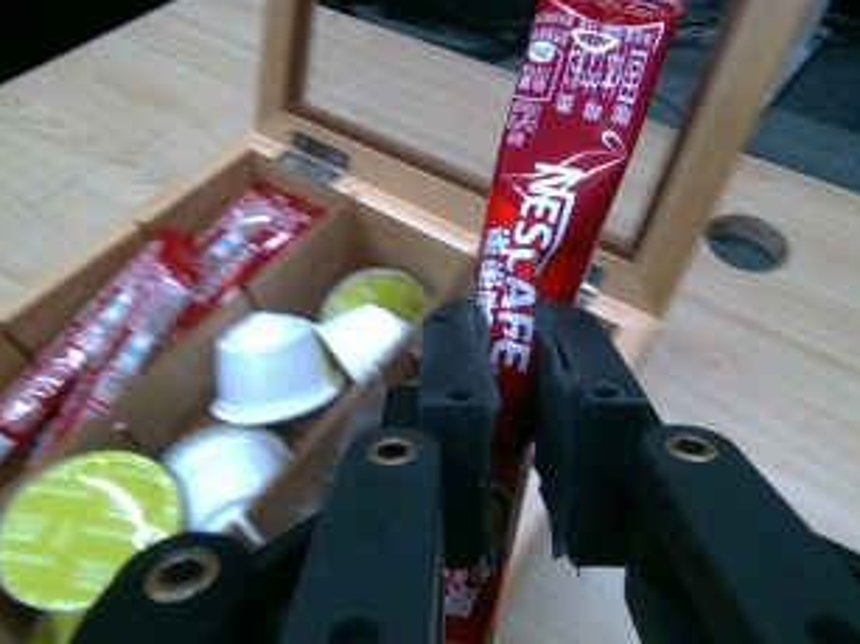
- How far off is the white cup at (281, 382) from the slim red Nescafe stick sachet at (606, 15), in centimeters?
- About 18.2 cm.
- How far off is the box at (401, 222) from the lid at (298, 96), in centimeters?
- About 9.4 cm.
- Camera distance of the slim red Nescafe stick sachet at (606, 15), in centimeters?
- About 9.2 cm.
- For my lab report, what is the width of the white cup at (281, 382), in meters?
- About 0.045 m.
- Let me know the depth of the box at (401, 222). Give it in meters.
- About 0.277 m.
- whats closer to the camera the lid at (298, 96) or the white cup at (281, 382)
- The white cup.
